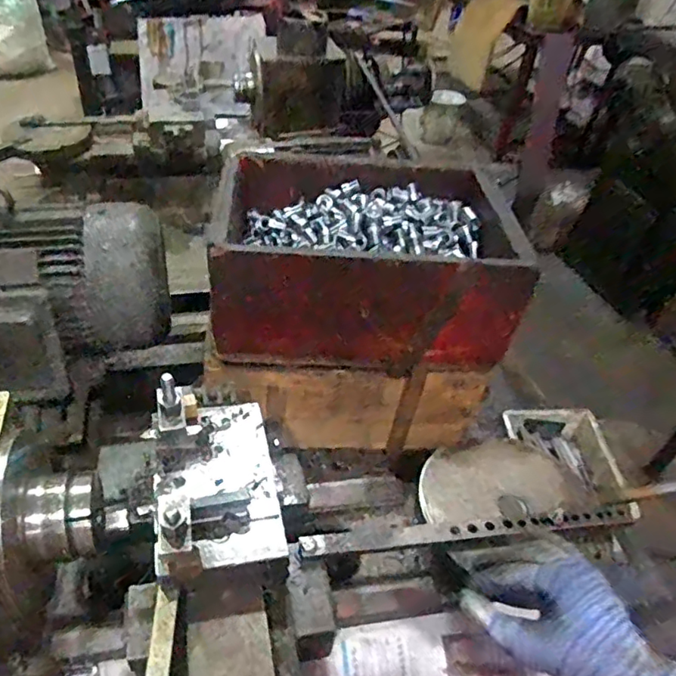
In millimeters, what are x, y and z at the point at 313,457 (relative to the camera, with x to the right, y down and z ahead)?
(-36, 170, 792)

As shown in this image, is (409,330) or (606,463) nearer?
(409,330)

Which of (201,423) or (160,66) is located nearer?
(201,423)

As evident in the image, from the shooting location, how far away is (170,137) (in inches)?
45.23

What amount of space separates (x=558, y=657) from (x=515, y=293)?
1.188 ft

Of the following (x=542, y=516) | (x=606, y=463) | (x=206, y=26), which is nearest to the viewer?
(x=542, y=516)

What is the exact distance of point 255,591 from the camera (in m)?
0.49

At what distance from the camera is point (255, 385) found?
2.298 feet

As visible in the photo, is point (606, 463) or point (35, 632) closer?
point (35, 632)

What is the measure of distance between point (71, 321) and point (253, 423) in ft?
0.90

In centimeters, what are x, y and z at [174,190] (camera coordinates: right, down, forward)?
(-38.3, -34.0, 130.7)

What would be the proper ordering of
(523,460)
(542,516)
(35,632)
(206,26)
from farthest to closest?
(206,26) > (523,460) > (542,516) > (35,632)

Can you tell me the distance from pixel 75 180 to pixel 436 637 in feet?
3.83

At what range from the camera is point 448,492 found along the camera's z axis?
605mm

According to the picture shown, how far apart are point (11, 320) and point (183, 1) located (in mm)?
2430

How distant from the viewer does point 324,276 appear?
23.97 inches

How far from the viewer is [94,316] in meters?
0.67

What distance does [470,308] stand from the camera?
649mm

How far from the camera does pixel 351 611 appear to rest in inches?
20.38

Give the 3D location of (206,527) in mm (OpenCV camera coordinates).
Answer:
(-115, 166, 476)

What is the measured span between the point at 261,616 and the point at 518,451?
34.2 centimetres

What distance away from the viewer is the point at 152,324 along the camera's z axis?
684 mm

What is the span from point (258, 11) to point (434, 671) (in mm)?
2722
